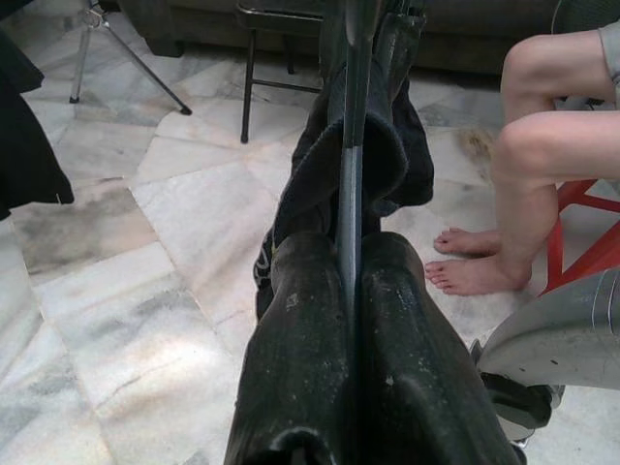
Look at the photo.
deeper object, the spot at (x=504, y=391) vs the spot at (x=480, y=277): spot at (x=480, y=277)
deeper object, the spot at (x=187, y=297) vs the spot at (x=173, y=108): spot at (x=173, y=108)
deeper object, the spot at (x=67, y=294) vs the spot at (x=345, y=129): spot at (x=67, y=294)
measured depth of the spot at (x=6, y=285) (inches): 38.2
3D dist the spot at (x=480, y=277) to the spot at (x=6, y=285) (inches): 45.4
